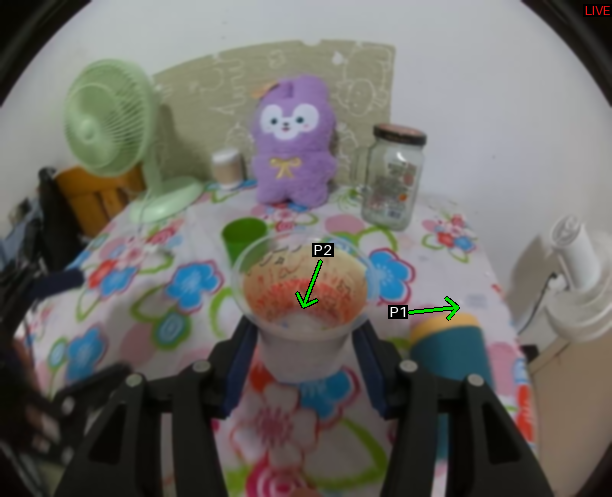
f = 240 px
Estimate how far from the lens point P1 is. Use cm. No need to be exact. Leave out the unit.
22
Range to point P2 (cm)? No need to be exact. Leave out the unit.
16
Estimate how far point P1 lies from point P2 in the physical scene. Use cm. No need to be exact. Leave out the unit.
18
